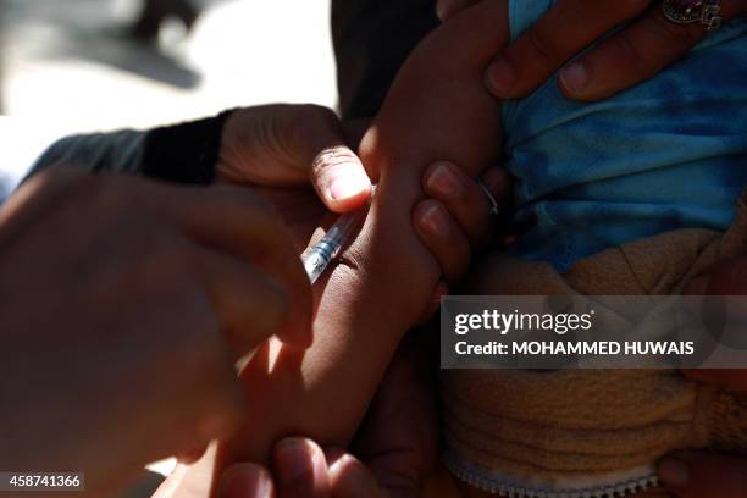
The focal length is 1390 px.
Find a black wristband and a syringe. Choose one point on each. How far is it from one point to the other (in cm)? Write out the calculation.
Black wristband: pixel (184, 150), depth ≈ 68.2 cm
Syringe: pixel (332, 242), depth ≈ 57.4 cm
Gap in the image plane ≈ 8.8 cm
Depth gap = 68.2 − 57.4 = 10.8 cm
Total distance = √(gap in the image plane² + depth gap²) = √(8.8² + 10.8²) = 13.9 cm
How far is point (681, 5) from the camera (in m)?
0.563
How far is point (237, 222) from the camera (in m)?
0.435
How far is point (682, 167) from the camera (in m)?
0.553
